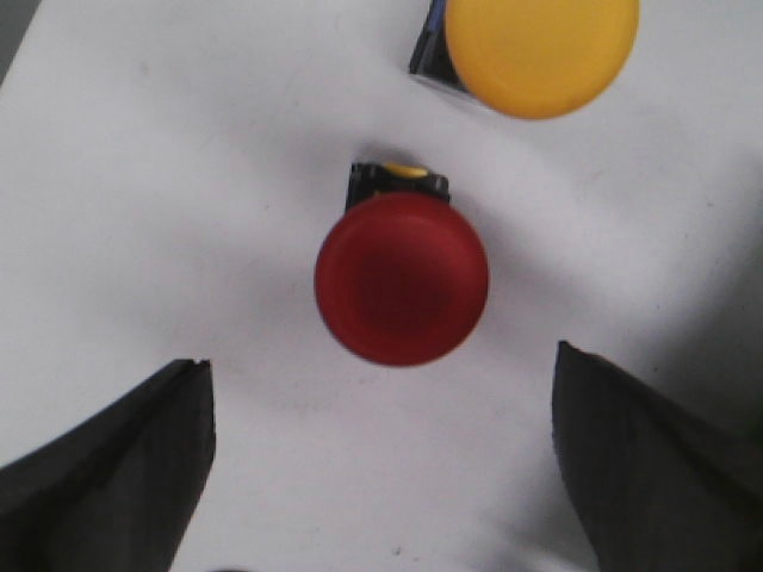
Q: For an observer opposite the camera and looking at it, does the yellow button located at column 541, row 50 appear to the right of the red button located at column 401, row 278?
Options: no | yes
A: no
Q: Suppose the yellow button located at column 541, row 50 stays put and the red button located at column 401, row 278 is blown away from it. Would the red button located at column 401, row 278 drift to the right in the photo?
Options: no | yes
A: no
